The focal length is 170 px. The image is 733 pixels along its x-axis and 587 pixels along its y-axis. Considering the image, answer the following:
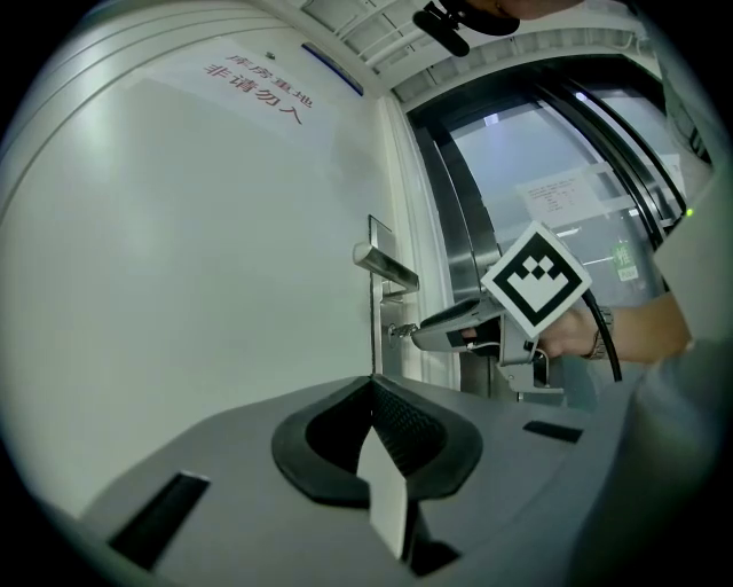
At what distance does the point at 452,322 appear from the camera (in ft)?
0.555

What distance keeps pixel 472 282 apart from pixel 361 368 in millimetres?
485

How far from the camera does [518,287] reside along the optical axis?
103mm

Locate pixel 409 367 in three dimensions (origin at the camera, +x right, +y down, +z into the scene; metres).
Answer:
(0.073, 0.127, 0.272)

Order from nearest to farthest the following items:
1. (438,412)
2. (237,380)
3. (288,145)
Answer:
1. (438,412)
2. (237,380)
3. (288,145)

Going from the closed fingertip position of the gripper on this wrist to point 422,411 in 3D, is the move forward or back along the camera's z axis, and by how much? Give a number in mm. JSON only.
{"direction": "back", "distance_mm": 42}

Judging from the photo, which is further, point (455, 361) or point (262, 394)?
point (455, 361)

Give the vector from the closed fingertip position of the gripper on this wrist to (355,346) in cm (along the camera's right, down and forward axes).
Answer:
(-2.1, 1.5, 10.0)

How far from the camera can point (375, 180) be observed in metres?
0.327

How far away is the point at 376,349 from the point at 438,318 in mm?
96

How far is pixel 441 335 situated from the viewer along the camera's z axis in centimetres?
17.8

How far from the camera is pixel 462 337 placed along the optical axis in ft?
0.521

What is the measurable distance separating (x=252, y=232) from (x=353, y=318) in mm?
147

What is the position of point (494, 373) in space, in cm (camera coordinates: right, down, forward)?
(43.0, 27.2, 47.0)

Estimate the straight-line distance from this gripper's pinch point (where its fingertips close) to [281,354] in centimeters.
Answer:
8.9

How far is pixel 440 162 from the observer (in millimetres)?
648

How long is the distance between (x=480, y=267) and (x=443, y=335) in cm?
53.6

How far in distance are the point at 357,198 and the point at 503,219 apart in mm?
615

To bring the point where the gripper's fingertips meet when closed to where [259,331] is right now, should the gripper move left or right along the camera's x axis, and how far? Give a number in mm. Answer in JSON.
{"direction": "left", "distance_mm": 97}

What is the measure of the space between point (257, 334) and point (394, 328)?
190 millimetres

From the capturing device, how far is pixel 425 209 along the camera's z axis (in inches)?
15.39

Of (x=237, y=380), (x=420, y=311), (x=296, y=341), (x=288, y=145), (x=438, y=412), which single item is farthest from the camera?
(x=420, y=311)

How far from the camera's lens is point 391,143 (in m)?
0.420

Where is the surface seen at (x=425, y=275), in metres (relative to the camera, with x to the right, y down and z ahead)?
(0.118, -0.032, 0.331)

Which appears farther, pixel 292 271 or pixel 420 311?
pixel 420 311

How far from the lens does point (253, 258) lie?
5.36 inches

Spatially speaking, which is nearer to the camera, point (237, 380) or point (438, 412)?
point (438, 412)
